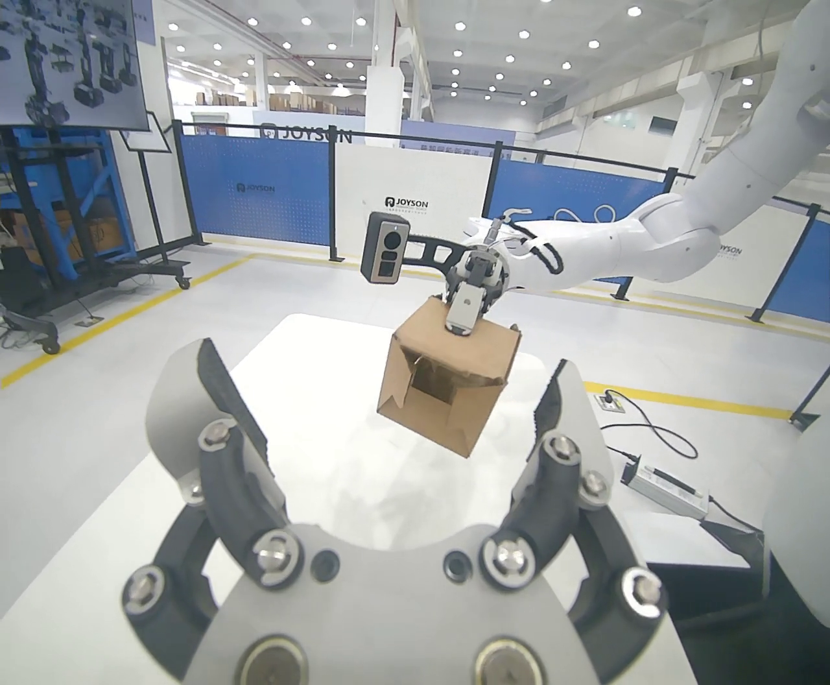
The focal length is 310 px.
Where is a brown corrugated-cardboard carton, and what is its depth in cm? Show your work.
Position in the image: (442, 386)
Edges: (390, 343), (497, 397)
Span in the image = √((497 - 390)² + (397 - 343)²) = 120 px
Actual span ≈ 8.0 cm
Distance = focal length × actual span / span in the image = 310 × 8.0 / 120 = 20.7 cm
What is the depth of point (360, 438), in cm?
44.0
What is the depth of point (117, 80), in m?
1.66
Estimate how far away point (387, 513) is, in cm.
34.9
